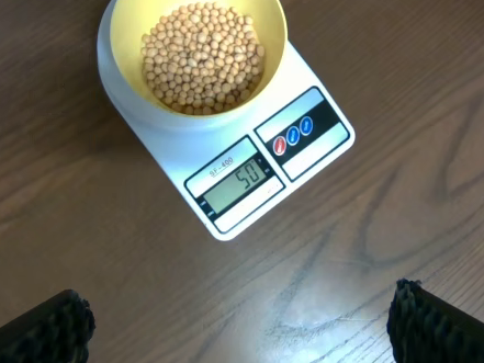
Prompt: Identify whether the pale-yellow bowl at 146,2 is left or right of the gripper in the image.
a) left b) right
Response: a

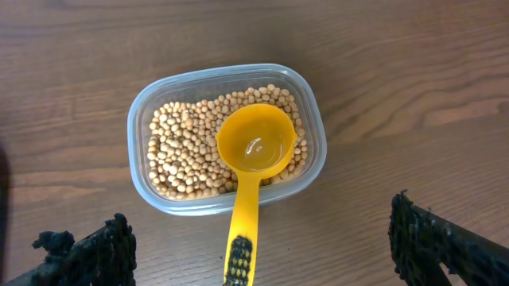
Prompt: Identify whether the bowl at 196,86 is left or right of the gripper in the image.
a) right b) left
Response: b

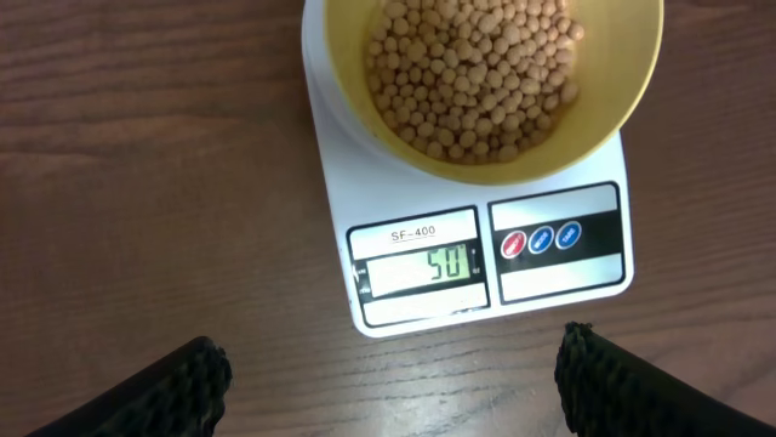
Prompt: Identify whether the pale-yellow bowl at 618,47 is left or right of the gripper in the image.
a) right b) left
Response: a

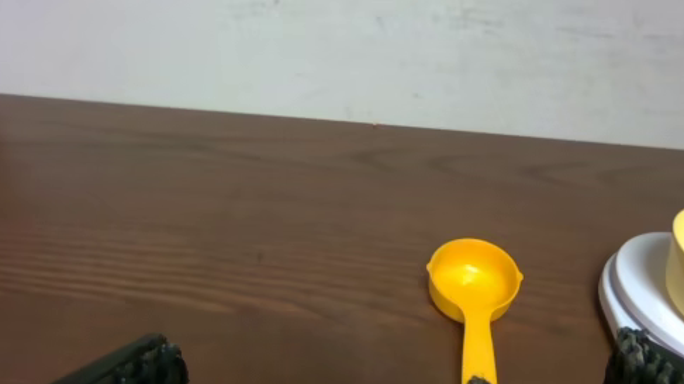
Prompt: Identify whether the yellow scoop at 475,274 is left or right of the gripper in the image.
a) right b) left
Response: a

